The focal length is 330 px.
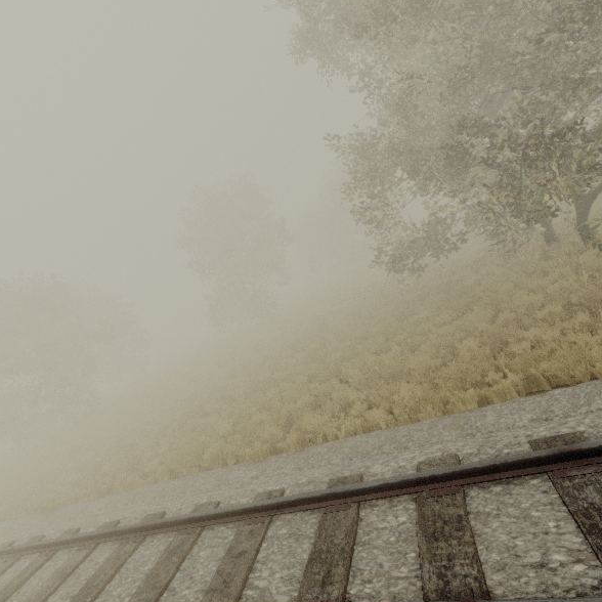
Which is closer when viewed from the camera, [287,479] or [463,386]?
[287,479]

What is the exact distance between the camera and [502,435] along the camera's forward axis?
15.0 ft

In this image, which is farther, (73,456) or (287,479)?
(73,456)

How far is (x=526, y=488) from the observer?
362 cm

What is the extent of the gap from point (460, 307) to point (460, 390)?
17.9ft

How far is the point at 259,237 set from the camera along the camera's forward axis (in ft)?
112

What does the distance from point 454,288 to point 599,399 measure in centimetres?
905

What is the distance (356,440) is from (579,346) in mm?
4526

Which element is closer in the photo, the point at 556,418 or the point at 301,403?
the point at 556,418

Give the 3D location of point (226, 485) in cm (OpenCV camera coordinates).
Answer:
(-154, 379, 670)

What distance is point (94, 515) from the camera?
26.6 ft

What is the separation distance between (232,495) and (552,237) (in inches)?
556

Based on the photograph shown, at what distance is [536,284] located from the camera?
32.4ft

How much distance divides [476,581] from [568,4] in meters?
9.67

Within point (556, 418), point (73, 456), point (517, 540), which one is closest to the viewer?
point (517, 540)

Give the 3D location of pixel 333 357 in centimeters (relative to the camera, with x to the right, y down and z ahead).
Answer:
(114, 203, 1184)

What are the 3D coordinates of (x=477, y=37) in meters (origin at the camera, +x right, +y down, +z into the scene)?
(4.43, -6.64, 8.35)

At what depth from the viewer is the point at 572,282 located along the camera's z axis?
8696mm

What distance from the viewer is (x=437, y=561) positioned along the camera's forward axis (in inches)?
128

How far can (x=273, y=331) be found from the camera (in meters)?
24.2

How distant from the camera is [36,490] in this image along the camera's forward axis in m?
11.8

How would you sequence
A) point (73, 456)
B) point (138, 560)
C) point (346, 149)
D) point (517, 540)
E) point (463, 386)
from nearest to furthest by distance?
point (517, 540), point (138, 560), point (463, 386), point (346, 149), point (73, 456)
